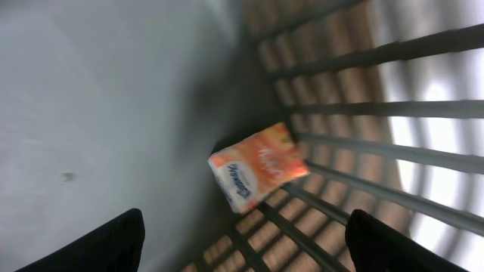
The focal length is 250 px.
how long the packet is (cm)? Answer: 7.3
From this photo, how wide is the packet (cm)? Answer: 4.8
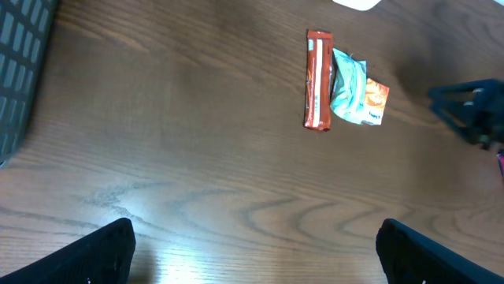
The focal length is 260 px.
how long the orange snack packet at (317, 111) is (cm)? Answer: 17.3
From this photo, how wide is the orange snack packet at (317, 111) (cm)? Answer: 4.0
